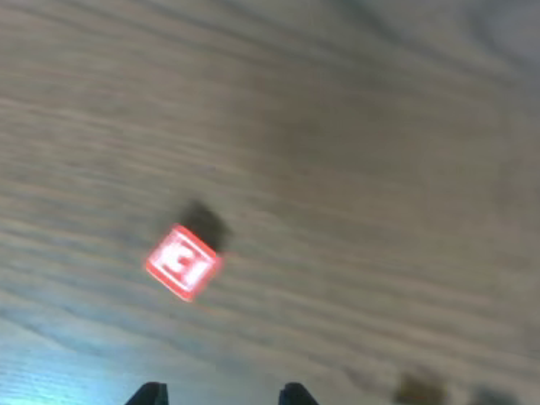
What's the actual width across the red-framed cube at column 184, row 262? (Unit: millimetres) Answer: 31 mm
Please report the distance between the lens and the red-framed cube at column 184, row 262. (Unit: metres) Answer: 0.250 m
